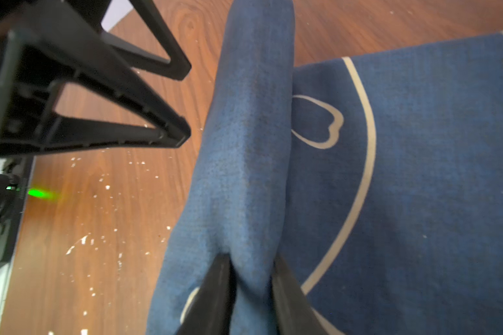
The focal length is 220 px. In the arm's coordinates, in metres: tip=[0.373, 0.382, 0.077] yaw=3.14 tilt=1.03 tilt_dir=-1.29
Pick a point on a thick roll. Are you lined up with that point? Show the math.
Thick roll: pixel (254, 121)
Where the gripper would land, going straight down: (267, 266)
Error right in the image ≈ 0.017 m, ignoring height (the point only appears left of the landing spot because of the viewpoint)
Error up in the image ≈ 0.059 m
Image right, in the arm's axes = (cos(yaw), sin(yaw)) = (cos(3.14), sin(3.14)) = (-1.000, 0.002)
Image up, in the arm's axes = (-sin(yaw), cos(yaw)) = (-0.002, -1.000)
Move = error right × image right + error up × image up = 0.017 × (-1.000, 0.002) + 0.059 × (-0.002, -1.000) = (-0.017, -0.059) m
New position = tip + move = (0.373, 0.382) + (-0.017, -0.059) = (0.356, 0.323) m
Length of the move = √((-0.017)² + (-0.059)²) = 0.061 m
Lined up (within 0.02 m)? 0.061 ≥ 0.02, so no
